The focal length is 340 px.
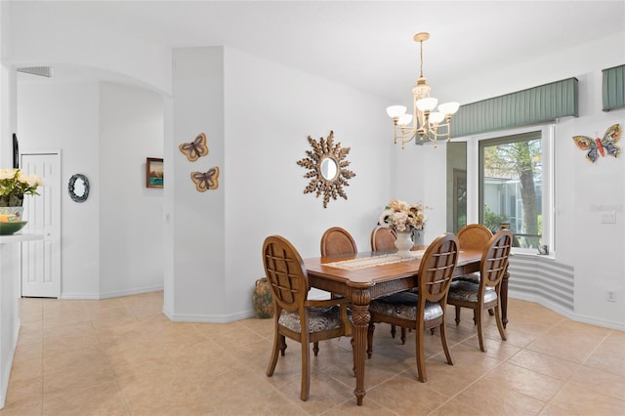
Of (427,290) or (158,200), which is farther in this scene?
(158,200)

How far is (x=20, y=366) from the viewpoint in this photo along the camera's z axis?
2.58 meters

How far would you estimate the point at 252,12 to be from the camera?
299cm

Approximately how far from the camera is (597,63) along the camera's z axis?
3584 mm

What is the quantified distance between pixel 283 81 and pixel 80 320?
3.49m

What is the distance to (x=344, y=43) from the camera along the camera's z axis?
3561 mm

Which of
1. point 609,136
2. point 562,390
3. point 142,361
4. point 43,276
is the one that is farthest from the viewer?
point 43,276

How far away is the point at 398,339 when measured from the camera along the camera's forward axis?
3109 millimetres

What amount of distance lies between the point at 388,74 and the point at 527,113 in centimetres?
171

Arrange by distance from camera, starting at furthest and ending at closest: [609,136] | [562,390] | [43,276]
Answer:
[43,276] → [609,136] → [562,390]

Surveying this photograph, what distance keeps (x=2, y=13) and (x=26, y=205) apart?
2.84 m

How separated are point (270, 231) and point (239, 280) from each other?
0.65m

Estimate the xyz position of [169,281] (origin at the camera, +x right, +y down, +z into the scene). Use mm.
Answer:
(-1572, 810, 3766)

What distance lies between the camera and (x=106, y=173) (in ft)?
15.2

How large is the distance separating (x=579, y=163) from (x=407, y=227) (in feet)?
7.32

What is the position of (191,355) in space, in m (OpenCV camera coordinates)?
(-0.98, 1.20, 2.77)

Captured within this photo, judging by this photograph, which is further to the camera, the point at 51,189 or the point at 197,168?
the point at 51,189

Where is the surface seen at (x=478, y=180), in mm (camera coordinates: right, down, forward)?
(2415, -406, 5000)

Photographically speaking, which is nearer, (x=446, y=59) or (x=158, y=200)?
(x=446, y=59)

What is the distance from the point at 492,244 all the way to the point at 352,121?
2774 mm

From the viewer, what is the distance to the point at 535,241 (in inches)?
174

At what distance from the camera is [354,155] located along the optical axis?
498 cm

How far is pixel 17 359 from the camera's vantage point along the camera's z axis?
2.69 meters
